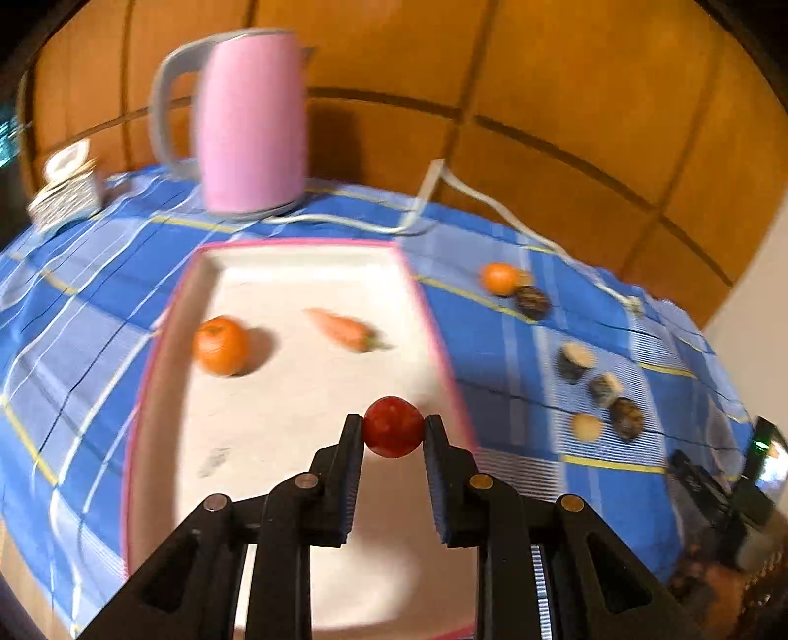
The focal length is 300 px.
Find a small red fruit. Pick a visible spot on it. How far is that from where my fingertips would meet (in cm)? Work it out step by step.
Where the fingertips would meet: at (390, 422), depth ≈ 13.1 cm
Small red fruit: at (393, 426), depth ≈ 11.2 cm
Forward = object depth - fingertip depth = 11.2 - 13.1 = -1.9 cm
Right of the fingertips ≈ 0.1 cm
Down from the fingertips ≈ -0.3 cm
Distance = √(forward² + right² + down²) = √((-1.9)² + 0.1² + (-0.3)²) = 1.9 cm
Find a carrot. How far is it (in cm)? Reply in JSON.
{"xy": [343, 329], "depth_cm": 21.2}
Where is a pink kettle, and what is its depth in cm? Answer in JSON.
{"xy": [251, 123], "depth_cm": 23.4}
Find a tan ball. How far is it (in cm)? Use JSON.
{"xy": [586, 426], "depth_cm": 20.3}
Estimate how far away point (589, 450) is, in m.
0.208
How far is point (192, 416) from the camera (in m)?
0.160
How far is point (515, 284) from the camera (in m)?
0.302
